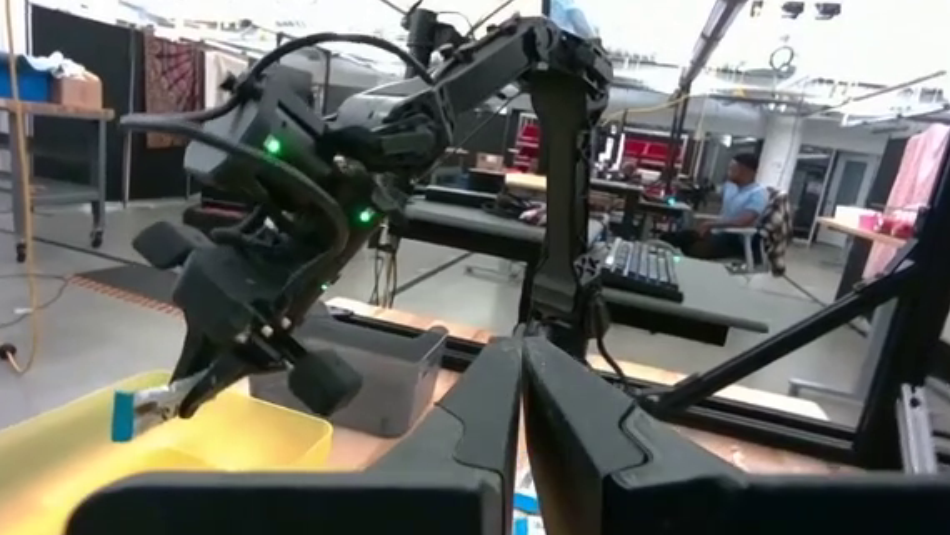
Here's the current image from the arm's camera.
Q1. What's the depth to the yellow tray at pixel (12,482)?
A1. roughly 37.7cm

Q2. You're trying to reach the yellow tray. Move left or right?
A2. left

Q3. In the wrist cam view, is the yellow tray up or down from where the gripper points, and by how much?
A3. down by 21.8cm

